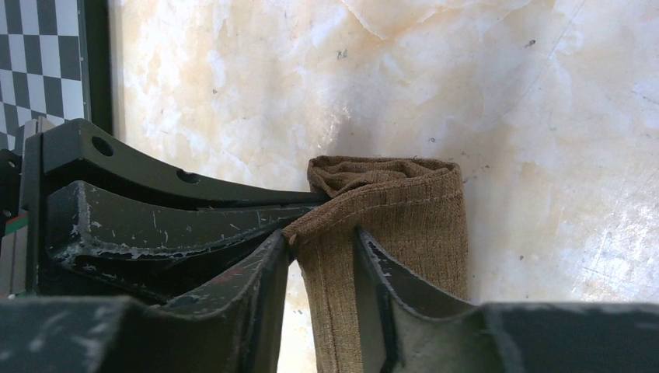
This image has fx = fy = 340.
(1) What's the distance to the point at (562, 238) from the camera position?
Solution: 14.0 cm
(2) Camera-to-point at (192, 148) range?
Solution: 25.2 cm
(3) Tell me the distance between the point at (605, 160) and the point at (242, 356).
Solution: 14.6 cm
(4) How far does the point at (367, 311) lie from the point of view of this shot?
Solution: 9.8 cm
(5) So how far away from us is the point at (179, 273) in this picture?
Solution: 12.2 cm
